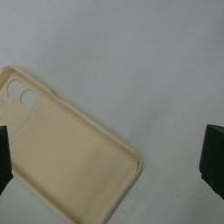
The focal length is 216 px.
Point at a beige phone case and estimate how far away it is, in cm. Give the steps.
Location: (56, 159)
Opposite edges: (27, 182), (80, 111)
Apparent span = sqrt((80 - 27)^2 + (182 - 111)^2) = 89 px
True span: about 8.5 cm
Depth = focal length * true span / apparent span = 216 * 8.5 / 89 = 20.6 cm
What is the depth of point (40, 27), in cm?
23.9
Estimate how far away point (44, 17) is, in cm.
24.1
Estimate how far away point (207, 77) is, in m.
0.19
